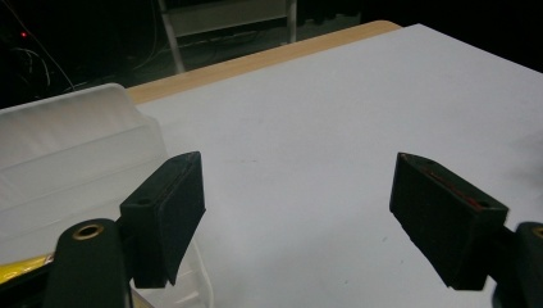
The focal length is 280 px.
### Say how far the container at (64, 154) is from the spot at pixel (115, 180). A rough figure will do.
Around 0.06 m.

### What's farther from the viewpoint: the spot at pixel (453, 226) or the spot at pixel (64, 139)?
The spot at pixel (64, 139).

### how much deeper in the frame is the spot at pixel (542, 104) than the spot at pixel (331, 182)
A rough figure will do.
Around 0.08 m.

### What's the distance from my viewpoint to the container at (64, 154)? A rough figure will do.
Around 0.25 m.

